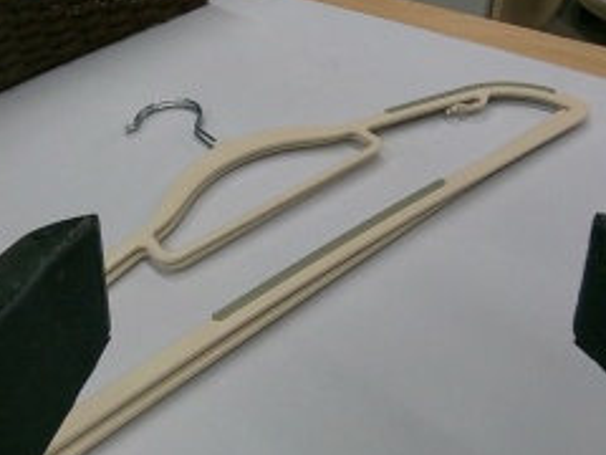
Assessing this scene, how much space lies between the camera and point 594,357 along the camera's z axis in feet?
0.32

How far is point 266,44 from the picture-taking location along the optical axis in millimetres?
467

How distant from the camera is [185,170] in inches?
13.01

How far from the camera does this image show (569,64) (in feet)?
1.48

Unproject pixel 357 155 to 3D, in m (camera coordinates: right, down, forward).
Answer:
(0.033, -0.044, 0.334)

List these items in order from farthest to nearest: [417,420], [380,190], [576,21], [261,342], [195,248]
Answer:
1. [576,21]
2. [380,190]
3. [195,248]
4. [261,342]
5. [417,420]

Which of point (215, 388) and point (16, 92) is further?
point (16, 92)

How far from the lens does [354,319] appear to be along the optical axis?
0.25 m

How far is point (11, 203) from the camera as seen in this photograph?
32.7 centimetres

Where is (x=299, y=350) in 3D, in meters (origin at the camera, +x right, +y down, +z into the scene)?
(-0.002, 0.053, 0.243)

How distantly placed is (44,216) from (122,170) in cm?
5.5

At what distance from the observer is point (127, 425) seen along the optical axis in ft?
0.72

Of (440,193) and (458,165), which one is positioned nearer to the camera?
(440,193)

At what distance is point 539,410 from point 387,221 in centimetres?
11.5

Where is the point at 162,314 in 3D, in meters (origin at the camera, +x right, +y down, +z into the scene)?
(-0.066, 0.041, 0.261)

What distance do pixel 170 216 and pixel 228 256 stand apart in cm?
4.4

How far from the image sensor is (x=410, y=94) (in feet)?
1.29

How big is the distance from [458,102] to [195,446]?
0.27 metres

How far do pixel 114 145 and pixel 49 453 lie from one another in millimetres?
215

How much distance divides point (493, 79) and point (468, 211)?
0.15 meters

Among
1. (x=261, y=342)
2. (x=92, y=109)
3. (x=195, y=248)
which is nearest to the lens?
(x=261, y=342)

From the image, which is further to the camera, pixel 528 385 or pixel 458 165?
pixel 458 165

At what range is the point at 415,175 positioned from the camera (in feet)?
1.07
